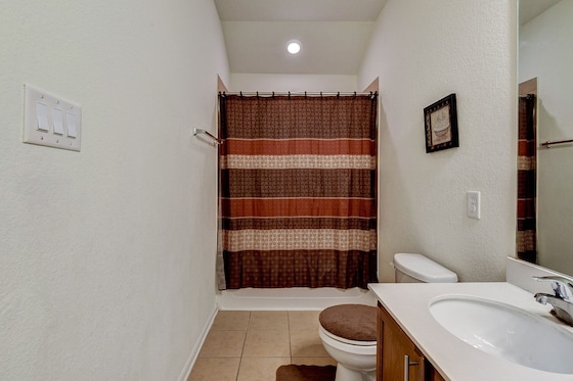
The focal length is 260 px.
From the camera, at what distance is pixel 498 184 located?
1.07 meters

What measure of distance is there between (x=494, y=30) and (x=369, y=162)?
4.34 feet

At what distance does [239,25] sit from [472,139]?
7.33ft

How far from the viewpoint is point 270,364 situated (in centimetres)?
167

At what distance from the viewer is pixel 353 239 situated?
234cm

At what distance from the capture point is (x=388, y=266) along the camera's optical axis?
2.12m

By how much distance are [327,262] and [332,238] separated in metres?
0.21

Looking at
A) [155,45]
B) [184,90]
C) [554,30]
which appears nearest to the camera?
[554,30]

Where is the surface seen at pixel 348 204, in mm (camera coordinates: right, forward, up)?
(555, 2326, -125)

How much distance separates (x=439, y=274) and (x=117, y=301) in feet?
4.43

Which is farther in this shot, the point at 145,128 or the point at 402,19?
the point at 402,19

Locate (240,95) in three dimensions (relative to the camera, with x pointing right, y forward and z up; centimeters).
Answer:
(-40, 228, 85)

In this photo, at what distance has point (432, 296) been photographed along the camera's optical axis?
0.92 meters

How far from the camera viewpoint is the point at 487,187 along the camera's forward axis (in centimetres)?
112

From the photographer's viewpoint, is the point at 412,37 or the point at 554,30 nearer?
the point at 554,30

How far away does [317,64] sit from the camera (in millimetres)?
2781

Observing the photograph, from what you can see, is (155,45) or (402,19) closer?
(155,45)

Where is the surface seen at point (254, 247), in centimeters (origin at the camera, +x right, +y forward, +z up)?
(-29, 233, -51)

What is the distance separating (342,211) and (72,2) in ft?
6.87

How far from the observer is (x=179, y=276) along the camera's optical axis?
1433 millimetres

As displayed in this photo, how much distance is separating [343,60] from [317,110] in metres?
0.87

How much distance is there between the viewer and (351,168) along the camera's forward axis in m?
2.31

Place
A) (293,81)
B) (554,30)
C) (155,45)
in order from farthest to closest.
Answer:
1. (293,81)
2. (155,45)
3. (554,30)
